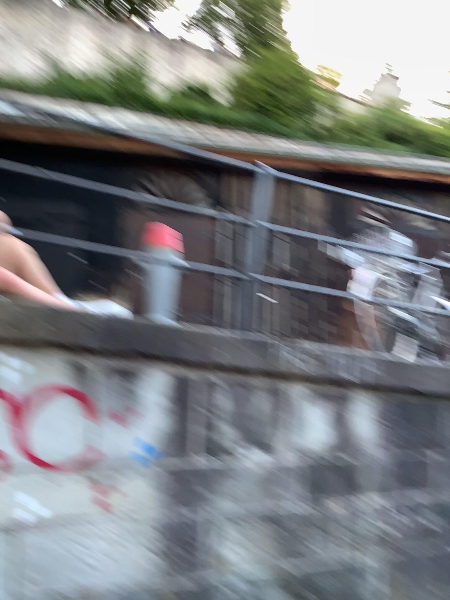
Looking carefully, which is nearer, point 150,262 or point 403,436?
point 403,436

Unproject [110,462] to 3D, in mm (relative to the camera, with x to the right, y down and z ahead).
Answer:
(-492, 727, 2154)

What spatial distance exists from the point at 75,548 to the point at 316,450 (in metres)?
1.22

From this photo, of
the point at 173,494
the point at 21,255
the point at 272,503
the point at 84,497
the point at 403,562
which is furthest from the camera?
the point at 21,255

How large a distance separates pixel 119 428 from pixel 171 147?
1455 millimetres

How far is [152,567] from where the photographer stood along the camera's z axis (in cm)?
215

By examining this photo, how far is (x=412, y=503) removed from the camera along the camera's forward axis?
276 centimetres

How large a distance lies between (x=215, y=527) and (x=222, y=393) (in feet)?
1.99

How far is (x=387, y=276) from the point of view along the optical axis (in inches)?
142

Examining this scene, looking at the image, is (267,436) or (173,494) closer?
(173,494)

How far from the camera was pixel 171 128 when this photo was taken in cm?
262

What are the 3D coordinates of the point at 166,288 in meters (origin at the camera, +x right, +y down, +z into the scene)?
(-0.39, -0.04, 3.39)

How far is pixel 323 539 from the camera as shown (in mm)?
2502

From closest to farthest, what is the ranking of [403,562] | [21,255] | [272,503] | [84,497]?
[84,497] → [272,503] → [403,562] → [21,255]

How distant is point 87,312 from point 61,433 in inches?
20.5

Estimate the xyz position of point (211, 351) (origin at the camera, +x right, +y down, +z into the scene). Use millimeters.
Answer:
(-62, 274, 2350)

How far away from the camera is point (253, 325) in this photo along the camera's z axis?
106 inches

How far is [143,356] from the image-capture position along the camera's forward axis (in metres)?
2.26

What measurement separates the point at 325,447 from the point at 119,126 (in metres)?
1.94

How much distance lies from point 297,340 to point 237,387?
44cm

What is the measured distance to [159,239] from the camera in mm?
3432

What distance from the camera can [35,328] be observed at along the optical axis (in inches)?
81.6
